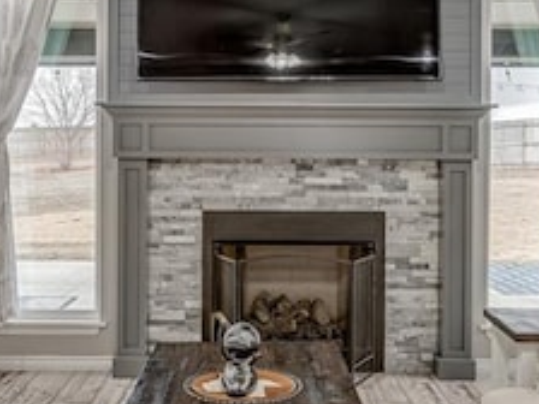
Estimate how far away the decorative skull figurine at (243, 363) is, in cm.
270.3
